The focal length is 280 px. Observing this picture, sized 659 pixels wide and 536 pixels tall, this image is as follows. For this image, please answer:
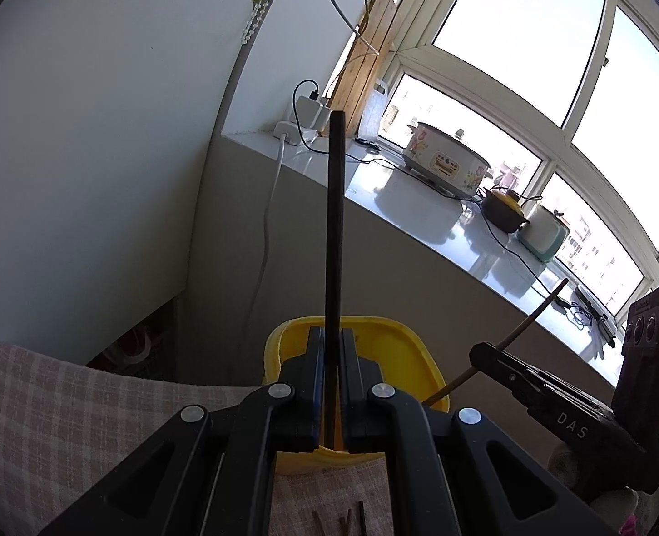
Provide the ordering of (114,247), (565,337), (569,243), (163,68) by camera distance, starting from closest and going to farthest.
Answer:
(163,68)
(114,247)
(565,337)
(569,243)

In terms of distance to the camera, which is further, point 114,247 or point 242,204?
point 242,204

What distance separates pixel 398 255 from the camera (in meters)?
0.335

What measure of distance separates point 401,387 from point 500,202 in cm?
74.2

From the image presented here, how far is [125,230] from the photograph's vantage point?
0.290 metres

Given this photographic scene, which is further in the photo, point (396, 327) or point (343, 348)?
point (396, 327)

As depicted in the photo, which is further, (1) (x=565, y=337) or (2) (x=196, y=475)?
(1) (x=565, y=337)

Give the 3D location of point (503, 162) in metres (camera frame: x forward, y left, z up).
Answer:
(0.864, -0.665, 0.401)

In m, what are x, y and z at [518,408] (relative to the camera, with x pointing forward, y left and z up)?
(0.360, -0.327, -0.243)

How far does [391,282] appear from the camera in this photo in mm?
352

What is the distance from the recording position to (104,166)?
20.9 centimetres

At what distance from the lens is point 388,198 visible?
1.347 ft

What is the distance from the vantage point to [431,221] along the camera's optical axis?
16.46 inches

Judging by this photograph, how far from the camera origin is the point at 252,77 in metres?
0.322

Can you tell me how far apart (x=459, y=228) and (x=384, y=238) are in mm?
232

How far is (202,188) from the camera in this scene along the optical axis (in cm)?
39.5

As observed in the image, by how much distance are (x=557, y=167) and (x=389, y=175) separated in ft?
2.551

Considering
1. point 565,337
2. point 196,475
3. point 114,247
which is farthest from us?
point 565,337

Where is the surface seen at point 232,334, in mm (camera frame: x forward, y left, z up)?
(507, 187, -128)

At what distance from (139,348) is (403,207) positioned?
1.902 feet

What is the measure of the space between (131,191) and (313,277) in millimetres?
269

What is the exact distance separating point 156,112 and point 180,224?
20.3 centimetres

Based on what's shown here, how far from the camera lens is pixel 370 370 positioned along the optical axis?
92 millimetres
